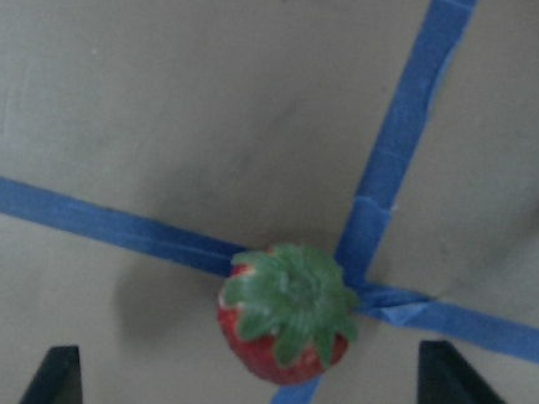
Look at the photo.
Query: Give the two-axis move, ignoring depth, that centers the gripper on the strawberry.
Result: Move the gripper 0.6 centimeters right and 2.8 centimeters up.
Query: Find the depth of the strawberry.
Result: Depth: 12.6 centimeters.
